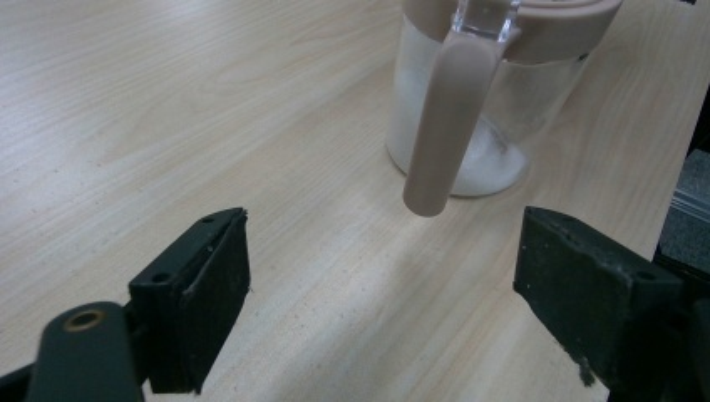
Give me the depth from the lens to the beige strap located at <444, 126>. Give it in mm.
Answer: around 120 millimetres
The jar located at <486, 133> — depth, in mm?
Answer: around 154 millimetres
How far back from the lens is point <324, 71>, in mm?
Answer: around 257 millimetres
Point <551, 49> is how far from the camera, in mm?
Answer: around 120 millimetres
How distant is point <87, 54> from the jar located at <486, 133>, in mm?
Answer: around 276 millimetres
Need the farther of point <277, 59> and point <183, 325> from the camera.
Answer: point <277, 59>
